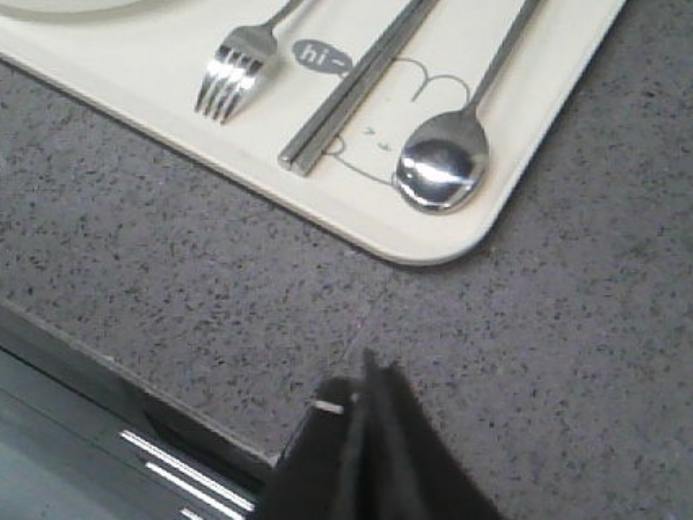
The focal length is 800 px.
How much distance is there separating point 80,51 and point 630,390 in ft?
0.935

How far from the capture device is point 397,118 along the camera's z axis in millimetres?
364

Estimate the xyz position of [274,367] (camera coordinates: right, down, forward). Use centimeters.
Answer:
(-2.7, 4.1, 30.7)

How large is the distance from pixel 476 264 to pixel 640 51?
147 mm

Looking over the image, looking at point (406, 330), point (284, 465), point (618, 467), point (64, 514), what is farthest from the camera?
point (64, 514)

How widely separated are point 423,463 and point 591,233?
0.874 ft

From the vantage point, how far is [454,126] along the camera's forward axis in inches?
13.54

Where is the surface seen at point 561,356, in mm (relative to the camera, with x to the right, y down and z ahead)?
(82, 37, 309)

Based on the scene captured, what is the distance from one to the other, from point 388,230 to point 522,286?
5.9cm

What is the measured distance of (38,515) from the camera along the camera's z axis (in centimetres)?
111.2

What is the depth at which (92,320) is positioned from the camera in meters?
0.315

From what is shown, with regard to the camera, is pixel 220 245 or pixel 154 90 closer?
pixel 220 245

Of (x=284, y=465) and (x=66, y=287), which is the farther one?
(x=66, y=287)

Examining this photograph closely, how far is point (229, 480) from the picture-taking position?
344 millimetres

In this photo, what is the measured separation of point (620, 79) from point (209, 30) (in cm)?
19.8

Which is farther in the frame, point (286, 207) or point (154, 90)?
point (154, 90)

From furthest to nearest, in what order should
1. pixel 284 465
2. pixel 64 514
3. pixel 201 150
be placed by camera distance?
pixel 64 514 → pixel 201 150 → pixel 284 465

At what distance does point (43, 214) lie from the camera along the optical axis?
33.8 cm

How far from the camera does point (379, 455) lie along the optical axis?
0.091 metres

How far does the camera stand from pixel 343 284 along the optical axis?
32.4 cm

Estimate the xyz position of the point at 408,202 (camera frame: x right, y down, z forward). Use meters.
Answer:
(0.026, -0.024, 0.340)

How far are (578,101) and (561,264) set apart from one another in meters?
0.088

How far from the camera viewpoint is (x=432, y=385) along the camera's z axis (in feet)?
0.995
